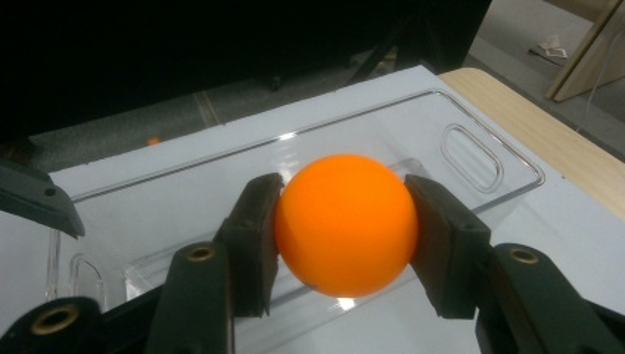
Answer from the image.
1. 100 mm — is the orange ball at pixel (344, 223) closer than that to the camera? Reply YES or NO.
YES
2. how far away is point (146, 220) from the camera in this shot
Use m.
0.204 m
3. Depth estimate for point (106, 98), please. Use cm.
103.1 cm
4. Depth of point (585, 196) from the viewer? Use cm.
26.8 cm
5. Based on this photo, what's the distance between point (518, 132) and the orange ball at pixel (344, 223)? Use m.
0.363 m
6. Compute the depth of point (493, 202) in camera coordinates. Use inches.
6.8 in
